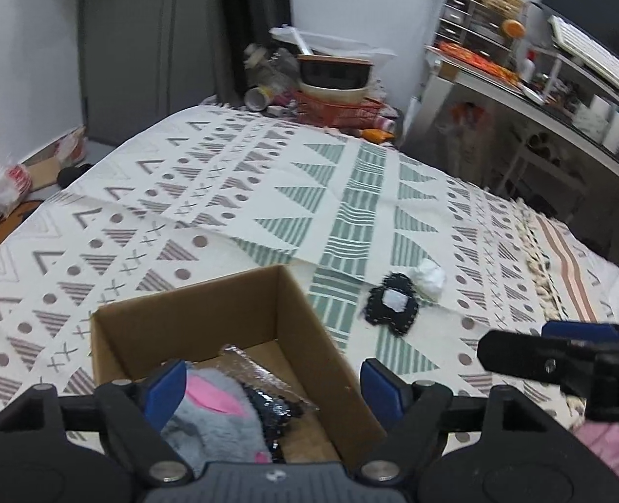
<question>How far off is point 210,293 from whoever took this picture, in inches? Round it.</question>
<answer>about 10 inches</answer>
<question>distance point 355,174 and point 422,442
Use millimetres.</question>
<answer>about 568 millimetres</answer>
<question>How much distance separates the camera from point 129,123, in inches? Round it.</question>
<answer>about 54 inches</answer>
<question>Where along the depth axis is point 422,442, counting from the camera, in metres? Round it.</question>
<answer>about 0.07 metres</answer>
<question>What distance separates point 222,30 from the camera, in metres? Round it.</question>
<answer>about 0.73 metres</answer>
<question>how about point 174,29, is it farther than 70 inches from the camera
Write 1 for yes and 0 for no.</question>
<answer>0</answer>
